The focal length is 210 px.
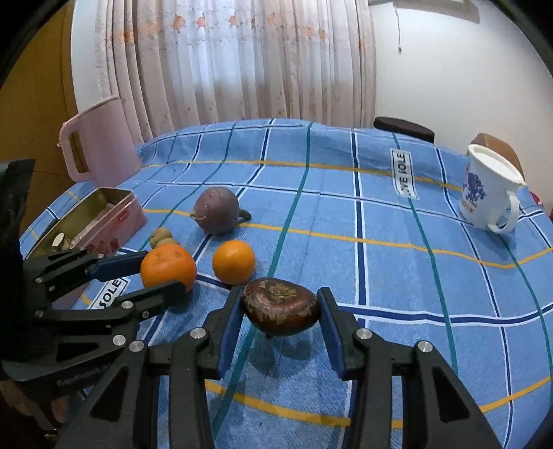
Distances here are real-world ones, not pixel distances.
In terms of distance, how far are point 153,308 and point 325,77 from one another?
192.5 centimetres

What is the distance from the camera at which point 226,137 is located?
376mm

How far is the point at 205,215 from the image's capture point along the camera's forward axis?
7.57 inches

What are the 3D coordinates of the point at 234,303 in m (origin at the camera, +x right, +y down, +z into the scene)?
(-0.022, 0.032, 0.099)

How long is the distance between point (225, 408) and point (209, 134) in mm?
450

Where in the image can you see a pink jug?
[95,145]

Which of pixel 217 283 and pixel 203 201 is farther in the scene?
pixel 203 201

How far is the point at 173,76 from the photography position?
760 millimetres

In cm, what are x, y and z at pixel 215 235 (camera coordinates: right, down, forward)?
(-6.7, -0.3, 21.8)

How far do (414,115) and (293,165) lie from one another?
2.315 metres

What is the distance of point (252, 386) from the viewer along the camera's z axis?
0.356ft

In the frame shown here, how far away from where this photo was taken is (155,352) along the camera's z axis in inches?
2.51

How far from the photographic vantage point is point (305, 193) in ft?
0.878

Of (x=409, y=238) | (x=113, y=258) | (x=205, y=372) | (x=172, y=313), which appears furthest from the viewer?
(x=409, y=238)

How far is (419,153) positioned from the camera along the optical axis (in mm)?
271

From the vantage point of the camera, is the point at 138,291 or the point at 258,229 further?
the point at 258,229

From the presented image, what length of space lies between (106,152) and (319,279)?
51.0 centimetres

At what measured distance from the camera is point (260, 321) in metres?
0.098
